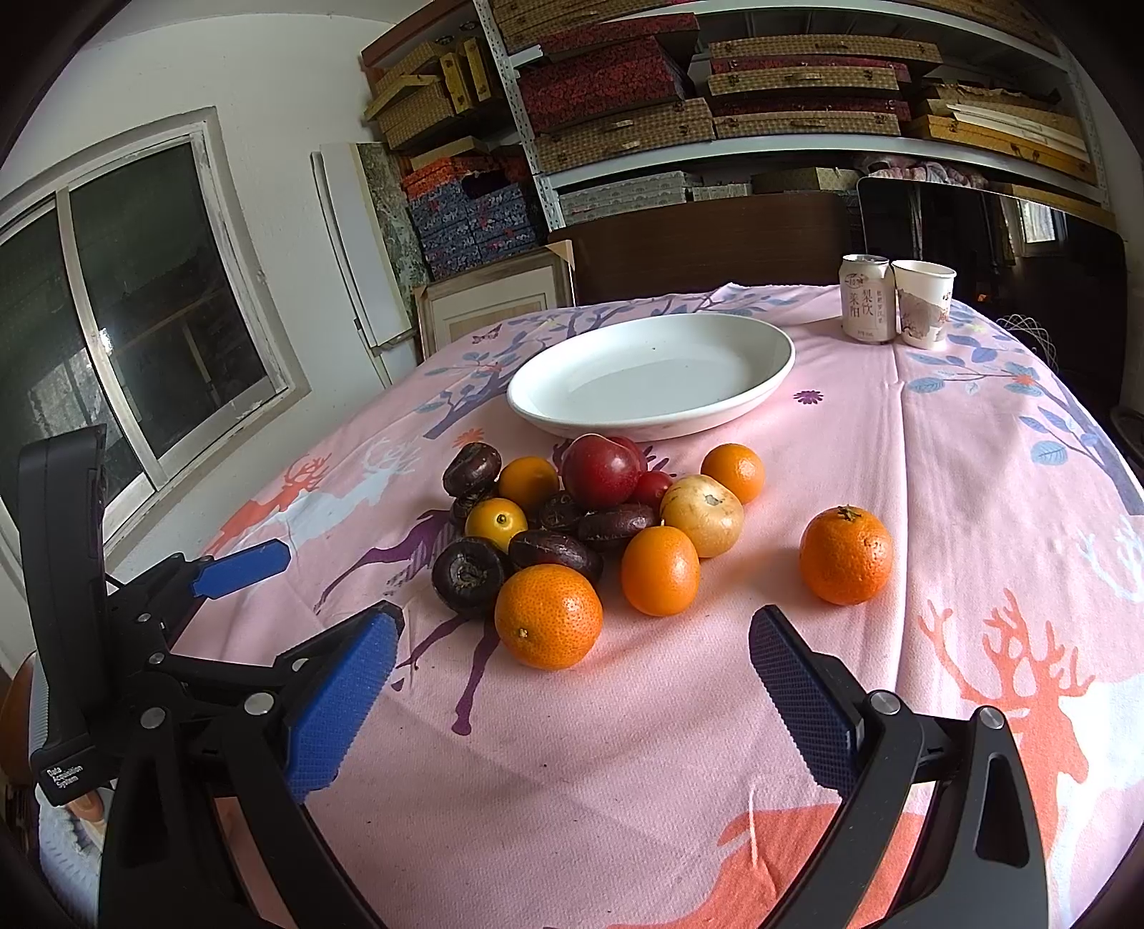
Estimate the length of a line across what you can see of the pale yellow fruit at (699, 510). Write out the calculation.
Real size ≈ 4.3 cm
Edge pixels: (671, 484), (735, 542)
Apparent size = √((735 − 671)² + (542 − 484)²) = 86 px
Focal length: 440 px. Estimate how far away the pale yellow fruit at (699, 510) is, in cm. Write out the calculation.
Depth = focal length × real size ÷ apparent size = 440 × 4.3 ÷ 86 = 22.0 cm
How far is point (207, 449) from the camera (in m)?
0.998
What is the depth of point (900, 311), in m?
0.342
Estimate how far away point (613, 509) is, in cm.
22.1
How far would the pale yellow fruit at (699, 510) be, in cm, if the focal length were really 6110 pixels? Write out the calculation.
Depth = focal length × real size ÷ apparent size = 6110 × 4.3 ÷ 86 = 305.5 cm
